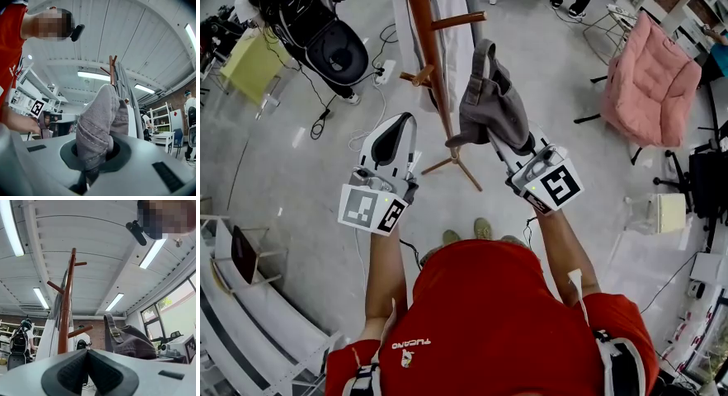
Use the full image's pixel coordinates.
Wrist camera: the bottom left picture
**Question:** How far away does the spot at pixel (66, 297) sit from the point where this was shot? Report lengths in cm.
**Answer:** approximately 31.7 centimetres

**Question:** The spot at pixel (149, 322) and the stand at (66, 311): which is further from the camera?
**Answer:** the spot at pixel (149, 322)

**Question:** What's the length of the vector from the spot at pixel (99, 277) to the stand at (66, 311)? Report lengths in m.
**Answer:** approximately 2.245 metres

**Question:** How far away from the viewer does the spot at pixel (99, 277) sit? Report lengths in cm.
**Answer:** approximately 241.9 centimetres

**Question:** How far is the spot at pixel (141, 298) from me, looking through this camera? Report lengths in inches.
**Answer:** approximately 141.5 inches

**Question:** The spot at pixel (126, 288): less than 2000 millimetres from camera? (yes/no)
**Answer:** no

